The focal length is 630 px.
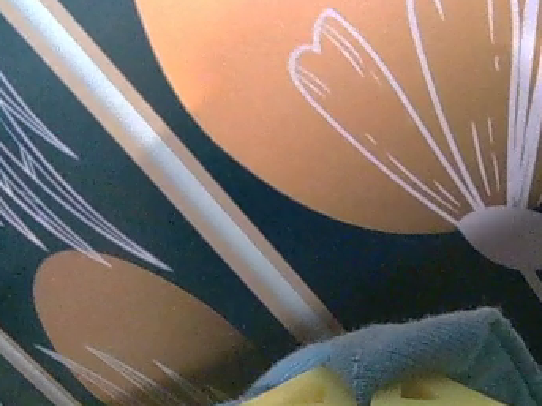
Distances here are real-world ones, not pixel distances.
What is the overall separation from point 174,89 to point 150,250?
0.138m

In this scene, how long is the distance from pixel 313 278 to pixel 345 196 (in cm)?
7.1

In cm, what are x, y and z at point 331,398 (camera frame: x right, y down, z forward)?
(0.8, 2.5, 8.0)

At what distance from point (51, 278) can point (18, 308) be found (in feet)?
0.255

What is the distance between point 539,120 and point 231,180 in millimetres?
177

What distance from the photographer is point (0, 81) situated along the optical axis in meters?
0.408

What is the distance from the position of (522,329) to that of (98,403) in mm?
431

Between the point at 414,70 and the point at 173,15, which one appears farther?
the point at 173,15

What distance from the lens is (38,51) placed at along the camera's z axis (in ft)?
1.234

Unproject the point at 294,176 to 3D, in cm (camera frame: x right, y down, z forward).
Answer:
(1.4, -1.5, 34.3)

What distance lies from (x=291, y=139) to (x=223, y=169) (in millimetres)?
54

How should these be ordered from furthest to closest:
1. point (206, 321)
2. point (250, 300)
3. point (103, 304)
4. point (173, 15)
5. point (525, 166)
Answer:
point (103, 304) → point (206, 321) → point (250, 300) → point (173, 15) → point (525, 166)

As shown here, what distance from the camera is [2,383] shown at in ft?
2.261

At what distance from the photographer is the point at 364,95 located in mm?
293

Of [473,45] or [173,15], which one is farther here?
[173,15]

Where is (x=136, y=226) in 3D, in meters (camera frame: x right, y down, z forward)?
(-0.088, 0.015, 0.434)

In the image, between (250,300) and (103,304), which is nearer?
(250,300)

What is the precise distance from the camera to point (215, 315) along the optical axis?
0.452 meters

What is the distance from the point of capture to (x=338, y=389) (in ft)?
0.269

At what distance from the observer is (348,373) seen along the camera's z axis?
83 mm

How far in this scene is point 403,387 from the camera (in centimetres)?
8.2

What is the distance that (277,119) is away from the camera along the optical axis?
0.325m

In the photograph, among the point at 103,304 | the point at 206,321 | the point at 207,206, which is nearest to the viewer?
the point at 207,206
